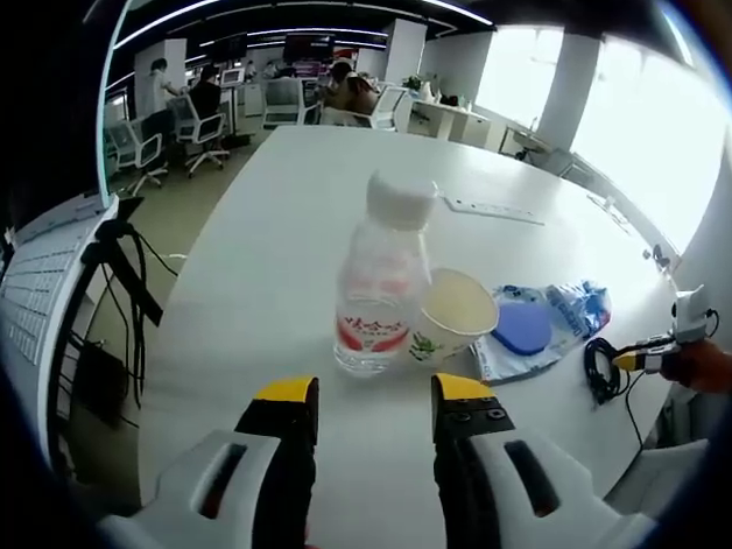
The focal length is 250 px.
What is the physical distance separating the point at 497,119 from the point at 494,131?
0.291 m

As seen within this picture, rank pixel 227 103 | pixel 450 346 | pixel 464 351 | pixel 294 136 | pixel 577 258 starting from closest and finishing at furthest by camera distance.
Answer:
pixel 450 346, pixel 464 351, pixel 577 258, pixel 294 136, pixel 227 103

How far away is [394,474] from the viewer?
0.149 m

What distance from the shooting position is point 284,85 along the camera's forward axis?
1.740m

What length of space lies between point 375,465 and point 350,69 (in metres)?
2.707

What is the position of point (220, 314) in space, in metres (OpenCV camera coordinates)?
(-0.158, 0.043, 0.232)

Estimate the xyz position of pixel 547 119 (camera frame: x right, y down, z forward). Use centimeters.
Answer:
(221.5, -191.5, 194.2)

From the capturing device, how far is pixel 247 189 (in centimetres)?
41.5

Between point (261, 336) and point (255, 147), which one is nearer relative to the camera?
point (261, 336)

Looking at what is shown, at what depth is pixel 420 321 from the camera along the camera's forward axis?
179mm

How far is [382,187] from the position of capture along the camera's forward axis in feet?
0.312

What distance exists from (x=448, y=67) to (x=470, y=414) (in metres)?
6.212

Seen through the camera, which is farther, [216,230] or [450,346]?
[216,230]

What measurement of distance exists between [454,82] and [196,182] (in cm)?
507.3

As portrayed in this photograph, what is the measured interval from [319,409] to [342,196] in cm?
35.1

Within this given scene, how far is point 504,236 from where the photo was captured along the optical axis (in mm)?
413

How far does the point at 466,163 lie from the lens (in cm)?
69.4

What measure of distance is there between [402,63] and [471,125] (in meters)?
3.015

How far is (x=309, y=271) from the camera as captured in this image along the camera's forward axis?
0.958ft

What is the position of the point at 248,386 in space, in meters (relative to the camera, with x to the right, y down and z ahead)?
(-0.106, 0.100, 0.187)

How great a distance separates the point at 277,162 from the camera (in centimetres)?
51.7

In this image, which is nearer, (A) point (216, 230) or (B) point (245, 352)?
(B) point (245, 352)

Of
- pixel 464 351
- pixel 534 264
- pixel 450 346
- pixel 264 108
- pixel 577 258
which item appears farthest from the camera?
pixel 264 108
